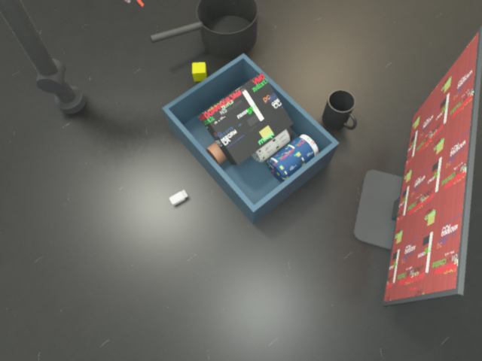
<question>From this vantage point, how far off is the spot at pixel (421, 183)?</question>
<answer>approx. 0.806 m</answer>
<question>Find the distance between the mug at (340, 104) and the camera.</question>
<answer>approx. 1.110 m</answer>
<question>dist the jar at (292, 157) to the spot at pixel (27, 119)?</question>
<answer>approx. 0.855 m</answer>
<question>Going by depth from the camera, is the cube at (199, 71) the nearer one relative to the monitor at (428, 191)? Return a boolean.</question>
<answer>false</answer>
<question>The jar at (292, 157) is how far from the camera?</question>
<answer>approx. 0.989 m</answer>
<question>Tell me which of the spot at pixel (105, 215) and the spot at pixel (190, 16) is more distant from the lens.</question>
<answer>the spot at pixel (190, 16)</answer>
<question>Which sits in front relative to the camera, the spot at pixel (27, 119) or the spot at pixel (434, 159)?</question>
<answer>the spot at pixel (434, 159)</answer>
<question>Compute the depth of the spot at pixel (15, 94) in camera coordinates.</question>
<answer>approx. 1.194 m</answer>
